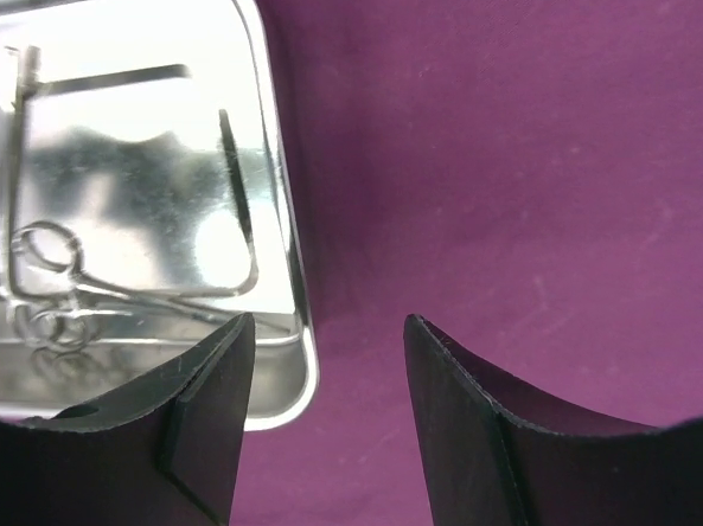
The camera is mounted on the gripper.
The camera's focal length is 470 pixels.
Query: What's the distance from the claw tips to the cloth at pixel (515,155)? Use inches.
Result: Roughly 3.4 inches.
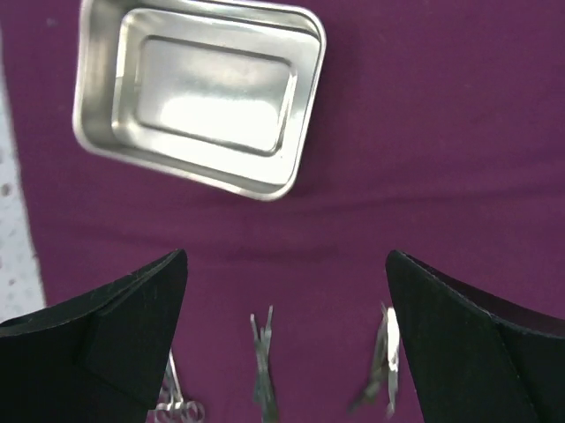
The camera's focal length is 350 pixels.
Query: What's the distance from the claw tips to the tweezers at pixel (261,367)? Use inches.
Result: Roughly 11.4 inches.
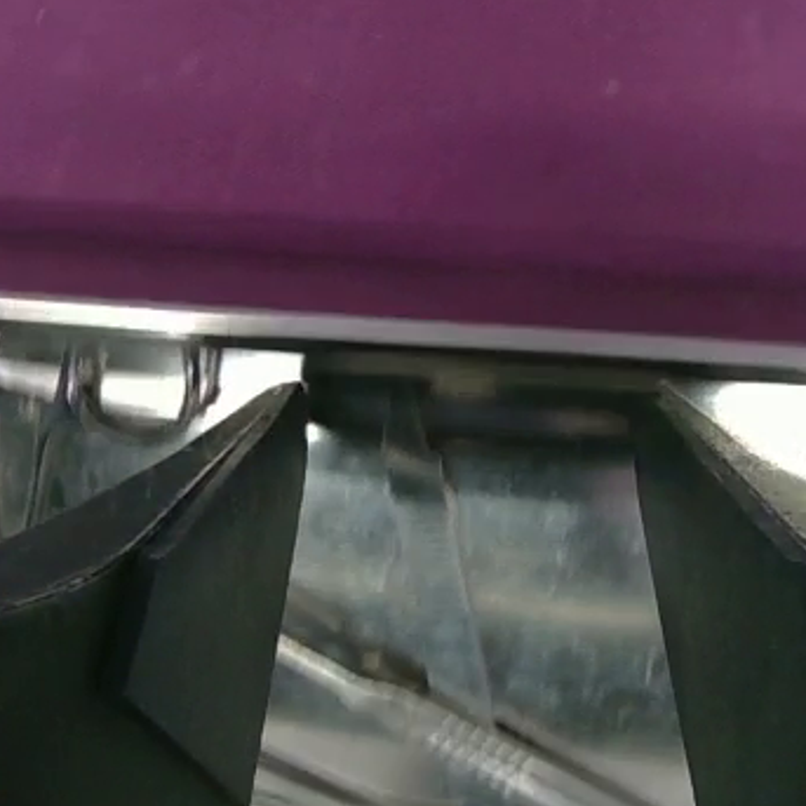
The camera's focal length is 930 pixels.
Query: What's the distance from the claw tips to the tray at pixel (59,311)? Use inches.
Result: Roughly 2.6 inches.
